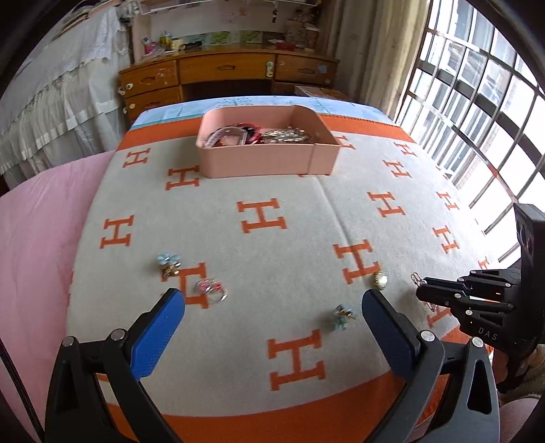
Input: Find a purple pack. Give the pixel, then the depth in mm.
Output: I don't see the purple pack anywhere in the frame.
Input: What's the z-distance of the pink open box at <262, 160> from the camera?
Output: 245 millimetres
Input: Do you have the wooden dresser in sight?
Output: Yes
